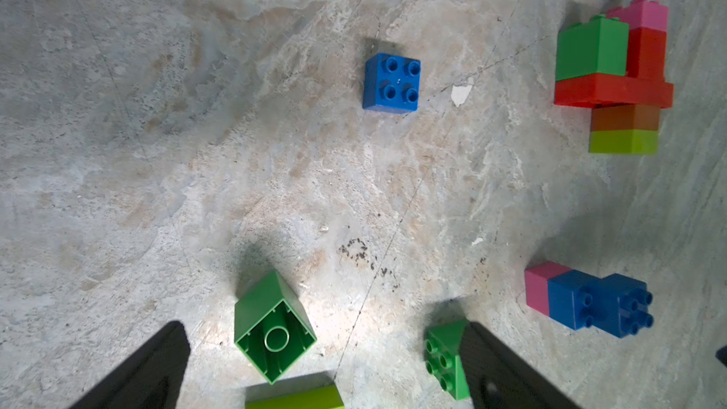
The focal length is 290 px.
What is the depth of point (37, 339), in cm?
15.9
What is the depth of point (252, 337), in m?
0.163
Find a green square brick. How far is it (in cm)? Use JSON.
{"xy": [445, 368], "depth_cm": 20.5}
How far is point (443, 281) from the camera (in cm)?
23.2
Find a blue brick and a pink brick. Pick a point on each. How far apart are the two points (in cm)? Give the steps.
Blue brick: pixel (393, 72), depth ≈ 18.4 cm
Pink brick: pixel (539, 274), depth ≈ 24.6 cm
Difference across the image ≈ 20.0 cm
Depth difference = 24.6 - 18.4 = 6.2 cm
Straight-line distance = √(difference across the image² + depth difference²) = √(20.0² + 6.2²) = 20.9 cm
